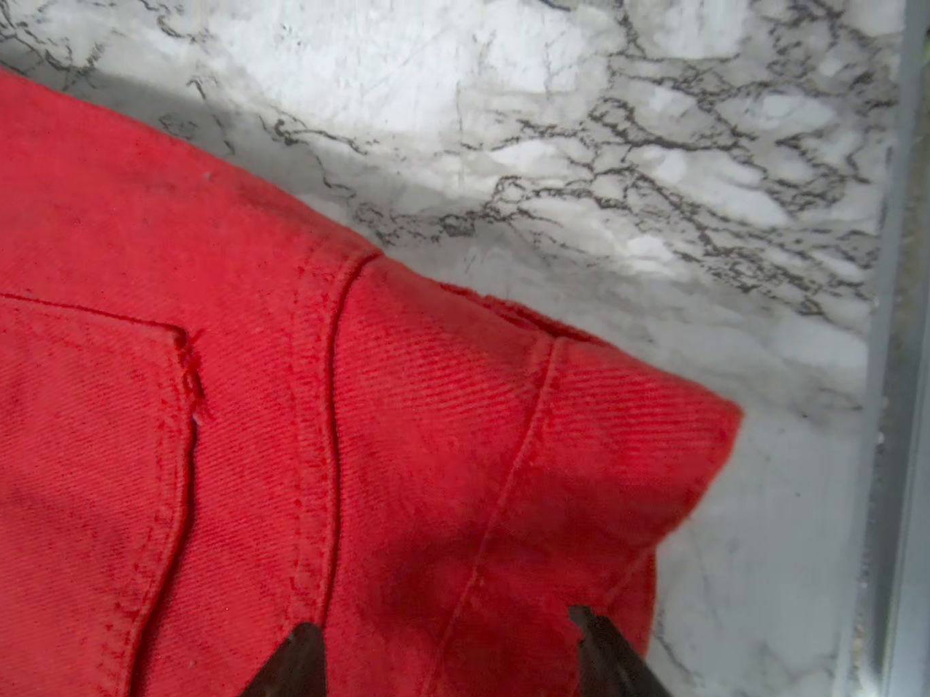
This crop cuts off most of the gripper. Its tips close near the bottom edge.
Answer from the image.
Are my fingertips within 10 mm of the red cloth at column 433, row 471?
nope

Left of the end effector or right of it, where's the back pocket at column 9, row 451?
left

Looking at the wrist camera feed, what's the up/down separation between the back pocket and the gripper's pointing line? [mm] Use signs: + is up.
19

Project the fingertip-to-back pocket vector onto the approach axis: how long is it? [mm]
40

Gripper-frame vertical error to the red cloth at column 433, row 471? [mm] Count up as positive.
33

